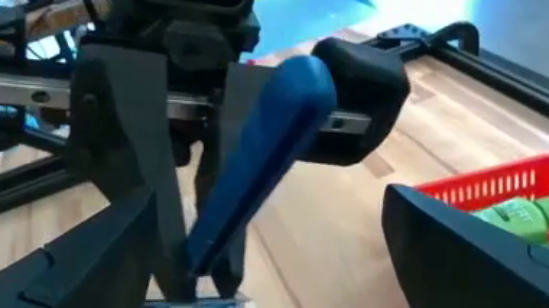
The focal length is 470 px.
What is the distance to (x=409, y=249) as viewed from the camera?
98 mm

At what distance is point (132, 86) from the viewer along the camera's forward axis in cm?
14.8

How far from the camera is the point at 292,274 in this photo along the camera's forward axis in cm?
44.1

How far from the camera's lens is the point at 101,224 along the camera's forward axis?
0.082m

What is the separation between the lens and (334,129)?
0.210 metres

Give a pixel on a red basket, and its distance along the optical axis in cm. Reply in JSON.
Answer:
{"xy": [528, 208], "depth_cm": 38.3}

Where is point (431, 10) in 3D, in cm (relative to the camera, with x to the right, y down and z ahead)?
(94.4, -87.0, 290.3)

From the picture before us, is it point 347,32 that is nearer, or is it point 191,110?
point 191,110

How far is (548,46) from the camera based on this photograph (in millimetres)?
2299

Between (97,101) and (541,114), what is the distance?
1.779ft

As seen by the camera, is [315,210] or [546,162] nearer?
[546,162]

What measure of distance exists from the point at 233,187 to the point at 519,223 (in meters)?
0.341

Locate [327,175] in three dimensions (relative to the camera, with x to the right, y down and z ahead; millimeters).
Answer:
(58, 24, 544)

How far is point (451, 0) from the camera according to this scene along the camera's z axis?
2.964 m

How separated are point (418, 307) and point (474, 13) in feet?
9.818

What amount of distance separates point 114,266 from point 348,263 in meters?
0.383

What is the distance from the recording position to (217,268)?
129 mm

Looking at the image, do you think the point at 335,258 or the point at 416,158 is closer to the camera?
the point at 335,258
